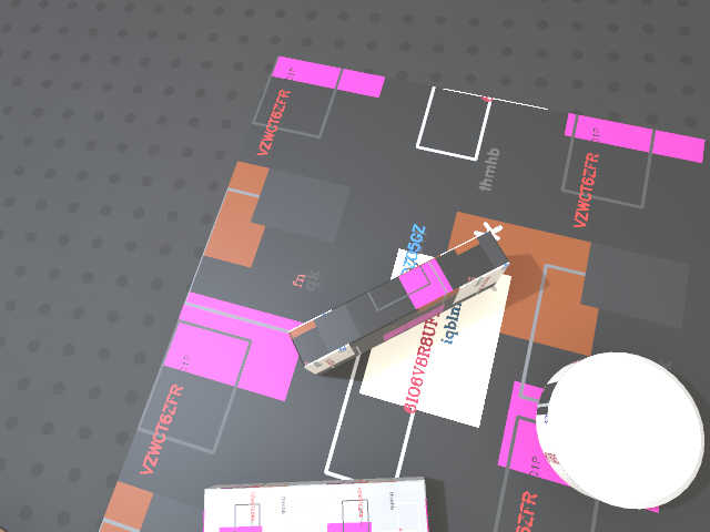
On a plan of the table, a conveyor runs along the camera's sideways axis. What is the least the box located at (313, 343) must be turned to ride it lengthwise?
26 degrees
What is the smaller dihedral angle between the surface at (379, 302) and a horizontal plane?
0 degrees
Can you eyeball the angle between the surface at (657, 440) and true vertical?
90 degrees
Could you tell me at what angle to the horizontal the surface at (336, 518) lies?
0 degrees
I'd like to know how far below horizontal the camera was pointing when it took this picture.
73 degrees
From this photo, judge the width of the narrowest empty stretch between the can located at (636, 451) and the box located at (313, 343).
67 mm
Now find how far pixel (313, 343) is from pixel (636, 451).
188 mm
